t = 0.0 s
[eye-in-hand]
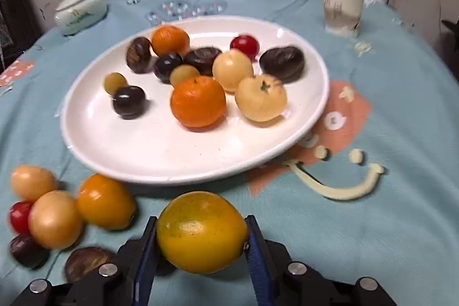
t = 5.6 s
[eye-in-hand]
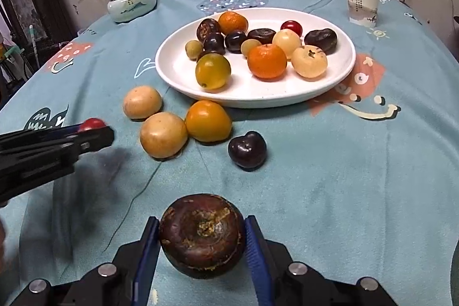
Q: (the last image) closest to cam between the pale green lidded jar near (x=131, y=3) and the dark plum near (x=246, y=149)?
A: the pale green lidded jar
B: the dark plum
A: B
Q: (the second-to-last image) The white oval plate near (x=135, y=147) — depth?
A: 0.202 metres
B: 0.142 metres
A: A
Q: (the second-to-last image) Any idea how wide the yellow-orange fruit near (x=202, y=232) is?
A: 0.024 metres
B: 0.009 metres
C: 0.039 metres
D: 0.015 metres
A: C
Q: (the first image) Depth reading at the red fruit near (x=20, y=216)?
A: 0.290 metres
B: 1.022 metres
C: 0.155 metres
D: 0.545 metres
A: C
